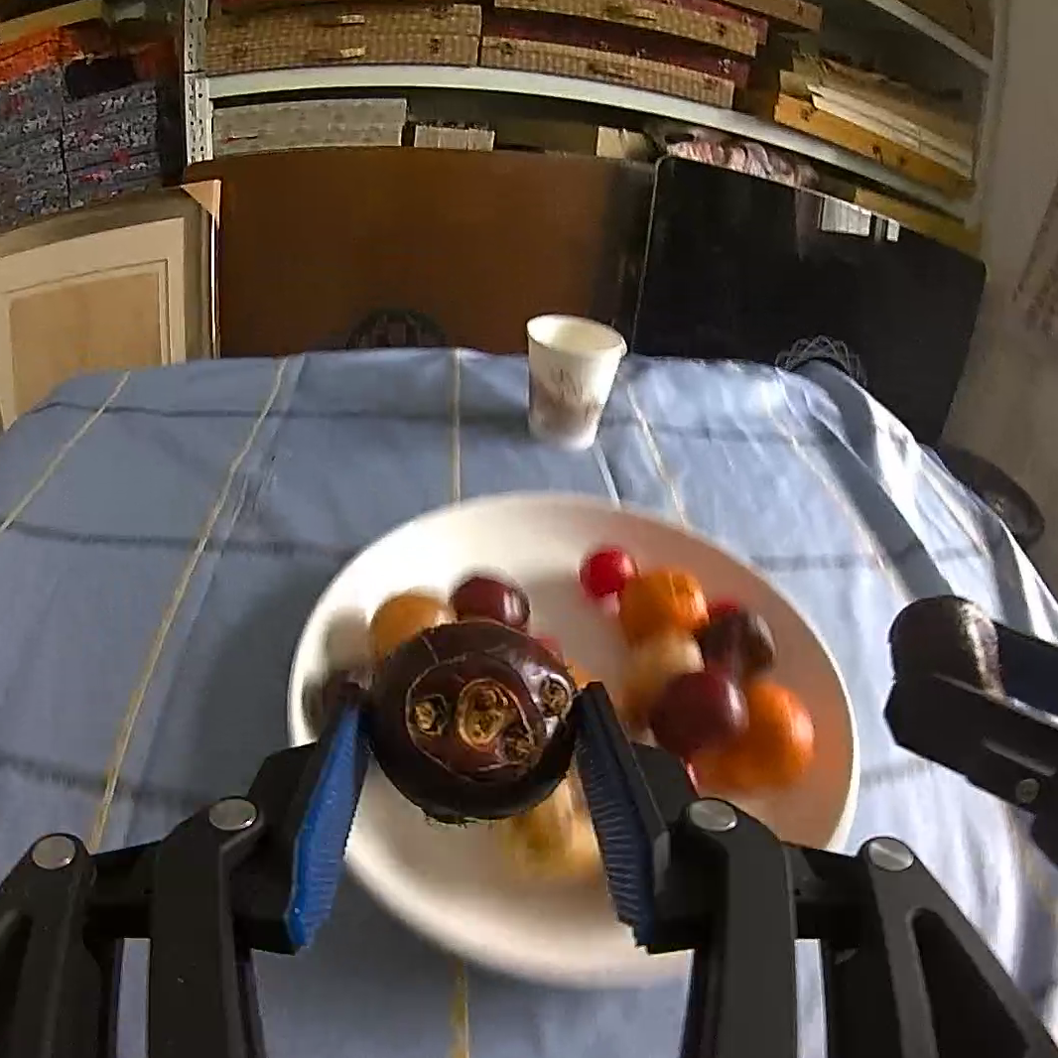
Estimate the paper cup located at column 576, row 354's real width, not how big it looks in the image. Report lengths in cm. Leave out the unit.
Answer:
6.3
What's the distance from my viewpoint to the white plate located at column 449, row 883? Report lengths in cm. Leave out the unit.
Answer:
20.1
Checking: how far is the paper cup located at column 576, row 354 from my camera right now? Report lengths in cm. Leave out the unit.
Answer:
40.2
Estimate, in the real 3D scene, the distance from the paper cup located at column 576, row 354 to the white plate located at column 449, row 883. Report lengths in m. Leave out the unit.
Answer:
0.337
